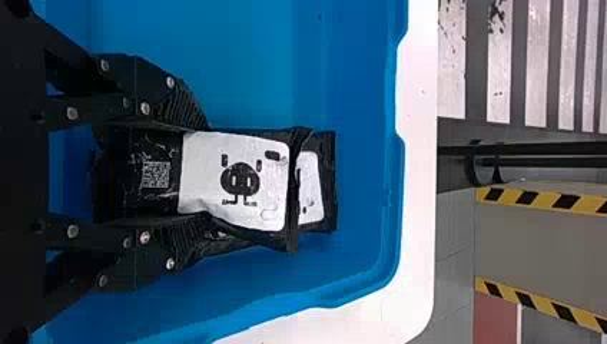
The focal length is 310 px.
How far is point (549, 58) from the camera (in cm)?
289.2
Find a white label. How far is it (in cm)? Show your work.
Location: (235, 165)
Opposite edges: (230, 223), (238, 134)
Size in the image = √((238 - 230)² + (223 - 134)²) = 89 px
Actual size ≈ 5.1 cm
Distance = focal length × actual size / size in the image = 310 × 5.1 / 89 = 17.8 cm
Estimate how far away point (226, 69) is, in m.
0.231
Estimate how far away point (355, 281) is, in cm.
23.2
